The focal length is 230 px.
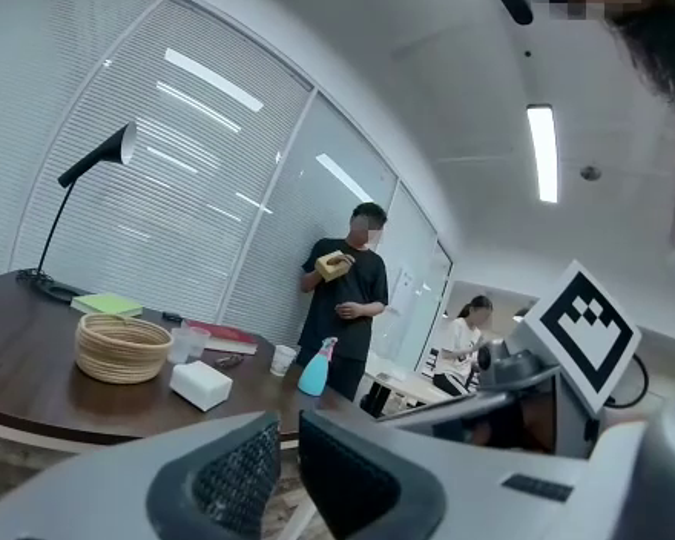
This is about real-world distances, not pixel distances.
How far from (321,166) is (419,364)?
310.2 centimetres

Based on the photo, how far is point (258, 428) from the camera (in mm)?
77

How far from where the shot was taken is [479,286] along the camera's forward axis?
3.438m

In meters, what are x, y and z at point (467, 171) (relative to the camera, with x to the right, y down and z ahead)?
(1.849, -1.407, 3.118)

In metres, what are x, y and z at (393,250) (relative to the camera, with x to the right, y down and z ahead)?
(0.537, -0.187, 2.258)

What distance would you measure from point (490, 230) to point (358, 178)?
2.974 m

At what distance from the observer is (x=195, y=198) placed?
3.221 feet

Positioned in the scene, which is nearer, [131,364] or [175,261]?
[131,364]

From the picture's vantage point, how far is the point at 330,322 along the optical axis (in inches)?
50.44

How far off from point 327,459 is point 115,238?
1172 millimetres

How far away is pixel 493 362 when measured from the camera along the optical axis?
14.8 cm

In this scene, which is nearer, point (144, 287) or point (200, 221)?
point (144, 287)

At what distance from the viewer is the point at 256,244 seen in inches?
49.21

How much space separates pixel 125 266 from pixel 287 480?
1414 mm

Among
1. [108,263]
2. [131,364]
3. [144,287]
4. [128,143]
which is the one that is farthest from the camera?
[144,287]

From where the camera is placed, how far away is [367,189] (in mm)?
1872

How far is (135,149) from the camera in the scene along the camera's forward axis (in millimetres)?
748
